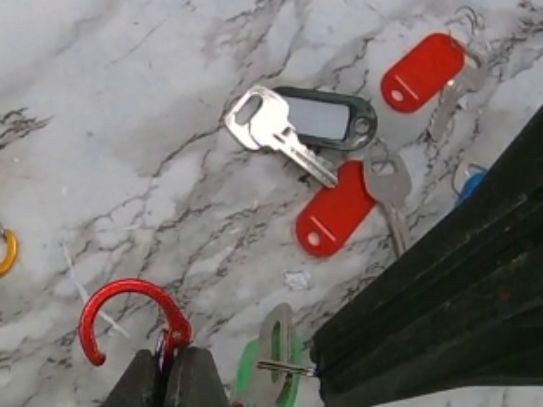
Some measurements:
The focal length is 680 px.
How far off is pixel (131, 61) from whoever took this picture? (in cm) Roughly is fine.
=> 28 centimetres
Depth order question: does pixel (458, 246) come after pixel (448, 195) going away from the camera?
=> No
Next, the distance between pixel (18, 329) and pixel (131, 61). (in cm) Roughly is fine.
=> 12 centimetres
From this vantage point, how far off is pixel (507, 258)? (in cm) Roughly is fine.
=> 11 centimetres
